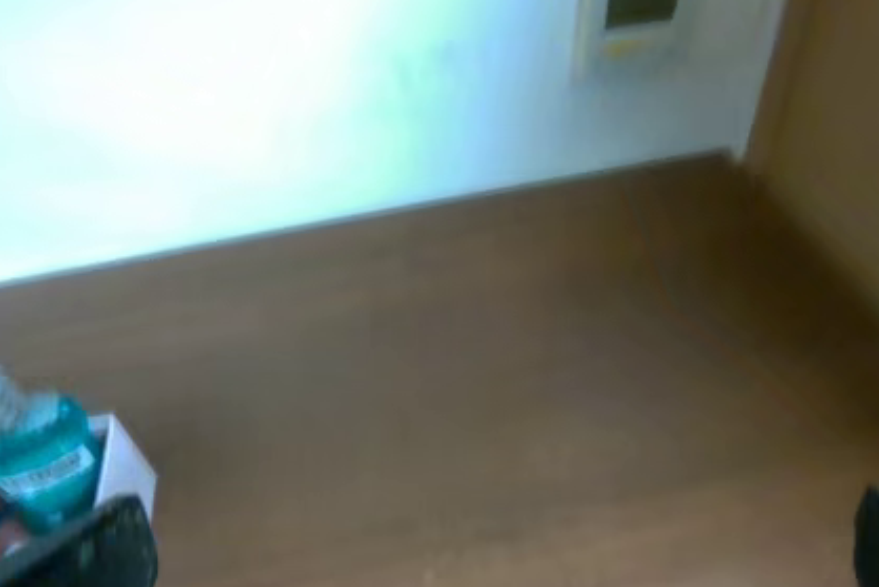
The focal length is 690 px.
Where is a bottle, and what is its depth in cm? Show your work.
Location: (26, 444)
Edge pixels: (0, 496), (45, 391)
Span in the image = √((45 - 0)² + (496 - 391)²) = 114 px
True span ≈ 8.1 cm
Depth = focal length · true span / span in the image = 690 · 8.1 / 114 = 49.0 cm
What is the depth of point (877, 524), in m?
0.09
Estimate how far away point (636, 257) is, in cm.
74.7
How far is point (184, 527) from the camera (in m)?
0.54
